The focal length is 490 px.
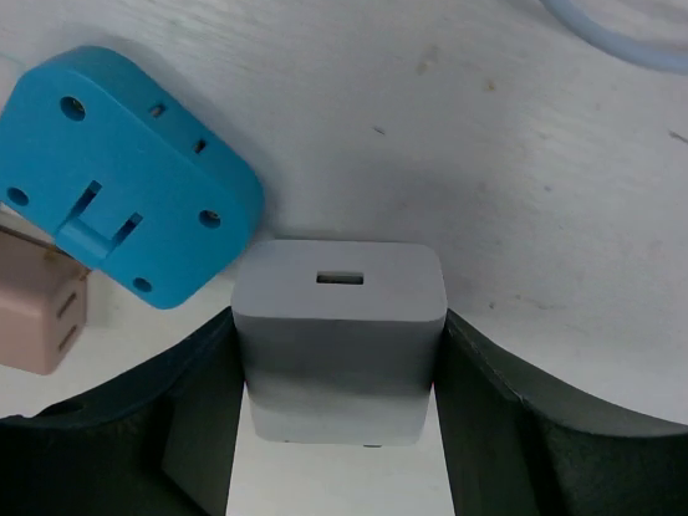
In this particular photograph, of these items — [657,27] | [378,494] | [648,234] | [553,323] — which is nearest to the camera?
[657,27]

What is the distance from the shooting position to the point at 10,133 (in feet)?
0.368

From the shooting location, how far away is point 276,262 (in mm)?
132

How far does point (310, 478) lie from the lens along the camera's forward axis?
23.3 centimetres

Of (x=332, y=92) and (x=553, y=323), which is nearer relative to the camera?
(x=332, y=92)

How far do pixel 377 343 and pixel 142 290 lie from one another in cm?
6.9

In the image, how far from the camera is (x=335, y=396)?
13.5cm

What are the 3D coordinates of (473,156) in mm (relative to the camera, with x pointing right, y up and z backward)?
(32, 25, -120)

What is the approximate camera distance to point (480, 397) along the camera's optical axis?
9.2 centimetres

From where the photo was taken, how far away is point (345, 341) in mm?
120

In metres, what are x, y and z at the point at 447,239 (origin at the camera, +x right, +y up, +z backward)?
(0.029, 0.005, -0.137)

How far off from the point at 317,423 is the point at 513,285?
0.071m

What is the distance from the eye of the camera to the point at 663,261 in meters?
0.131

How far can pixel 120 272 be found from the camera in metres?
0.135

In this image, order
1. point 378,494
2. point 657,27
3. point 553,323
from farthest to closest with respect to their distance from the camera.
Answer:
point 378,494
point 553,323
point 657,27

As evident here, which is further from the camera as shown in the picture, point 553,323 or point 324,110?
point 553,323

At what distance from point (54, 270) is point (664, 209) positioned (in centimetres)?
16.8

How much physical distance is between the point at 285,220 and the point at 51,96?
6.3 centimetres

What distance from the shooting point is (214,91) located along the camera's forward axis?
0.119 metres

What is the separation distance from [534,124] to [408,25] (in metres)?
0.037

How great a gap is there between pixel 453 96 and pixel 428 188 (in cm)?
2.5

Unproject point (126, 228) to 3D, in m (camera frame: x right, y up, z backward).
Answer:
(-0.058, 0.008, -0.129)

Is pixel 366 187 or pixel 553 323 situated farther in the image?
pixel 553 323
